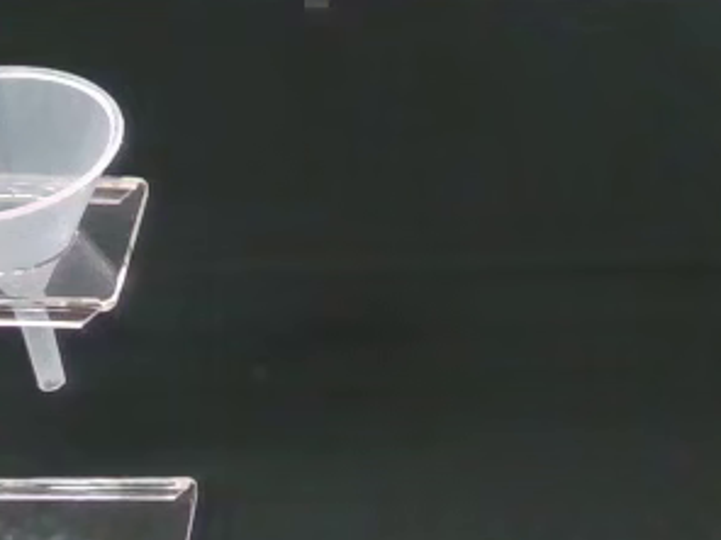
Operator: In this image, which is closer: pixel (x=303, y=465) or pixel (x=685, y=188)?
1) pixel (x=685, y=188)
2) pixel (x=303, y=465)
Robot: 2
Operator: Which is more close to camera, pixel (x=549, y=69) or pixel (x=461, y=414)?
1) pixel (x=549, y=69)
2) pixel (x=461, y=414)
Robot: 2
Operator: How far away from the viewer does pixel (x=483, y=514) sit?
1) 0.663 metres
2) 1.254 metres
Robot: 1
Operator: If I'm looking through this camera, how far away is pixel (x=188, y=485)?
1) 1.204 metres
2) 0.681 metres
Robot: 2
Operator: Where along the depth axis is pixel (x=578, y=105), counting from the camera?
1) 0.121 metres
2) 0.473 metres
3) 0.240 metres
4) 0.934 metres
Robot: 4
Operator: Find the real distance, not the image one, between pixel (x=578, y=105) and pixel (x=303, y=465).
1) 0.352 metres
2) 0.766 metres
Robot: 1
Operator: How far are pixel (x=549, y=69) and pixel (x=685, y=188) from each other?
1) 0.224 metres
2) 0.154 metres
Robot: 2
